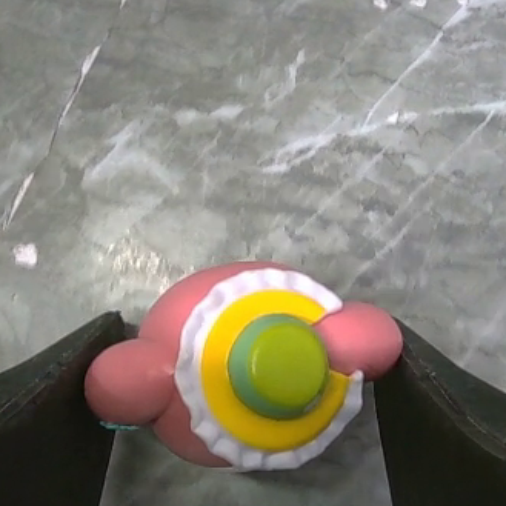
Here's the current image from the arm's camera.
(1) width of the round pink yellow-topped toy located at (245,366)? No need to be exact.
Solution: My estimate is 4 centimetres.
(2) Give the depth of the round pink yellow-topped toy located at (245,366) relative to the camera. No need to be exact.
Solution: Its depth is about 10 centimetres.
